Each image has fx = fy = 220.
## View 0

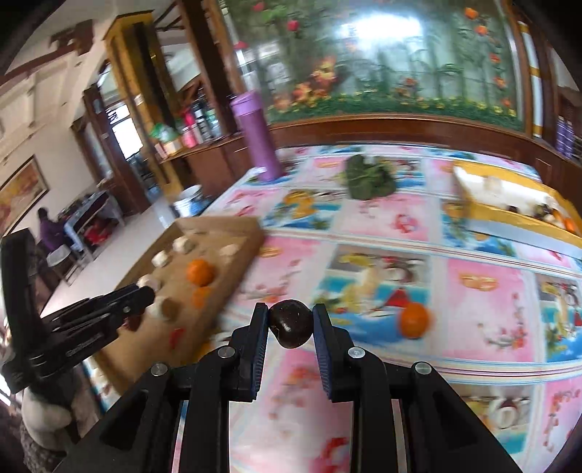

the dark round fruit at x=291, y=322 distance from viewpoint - 10.9 cm
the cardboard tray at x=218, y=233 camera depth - 37.9 cm
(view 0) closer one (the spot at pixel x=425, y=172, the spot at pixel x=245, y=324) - the spot at pixel x=245, y=324
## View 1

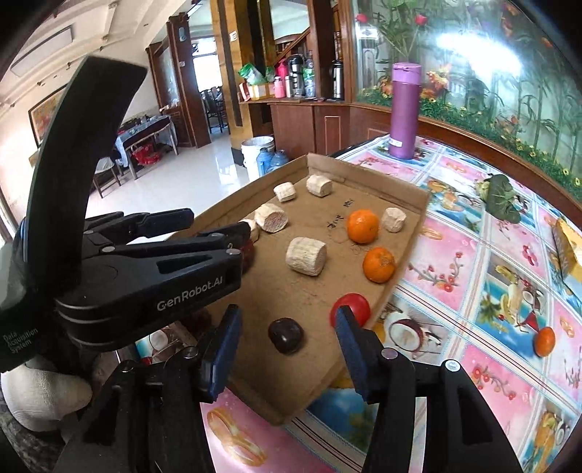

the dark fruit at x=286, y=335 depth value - 15.1 cm
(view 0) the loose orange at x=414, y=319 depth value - 16.5 cm
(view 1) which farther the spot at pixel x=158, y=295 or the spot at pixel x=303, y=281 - the spot at pixel x=303, y=281
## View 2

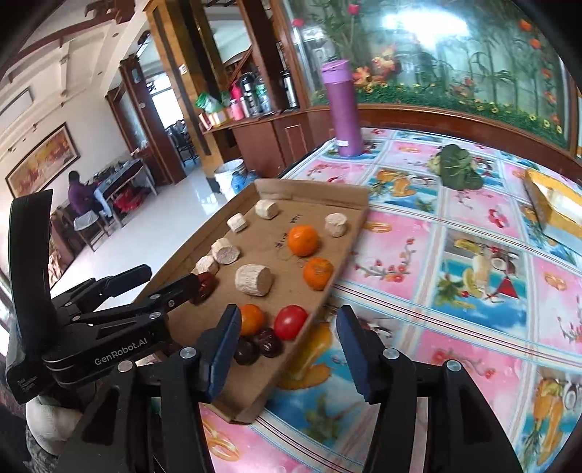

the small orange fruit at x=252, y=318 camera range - 18.8 cm
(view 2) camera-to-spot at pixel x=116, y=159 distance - 337.8 cm
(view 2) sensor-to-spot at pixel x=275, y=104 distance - 134.2 cm
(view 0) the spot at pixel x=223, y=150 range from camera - 138.2 cm
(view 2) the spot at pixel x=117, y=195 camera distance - 303.3 cm
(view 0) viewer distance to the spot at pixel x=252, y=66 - 106.6 cm
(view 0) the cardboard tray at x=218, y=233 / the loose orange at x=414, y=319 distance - 32.8 cm
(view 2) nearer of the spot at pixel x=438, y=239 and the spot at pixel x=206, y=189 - the spot at pixel x=438, y=239
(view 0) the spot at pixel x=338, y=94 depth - 104.2 cm
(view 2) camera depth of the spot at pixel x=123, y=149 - 346.0 cm
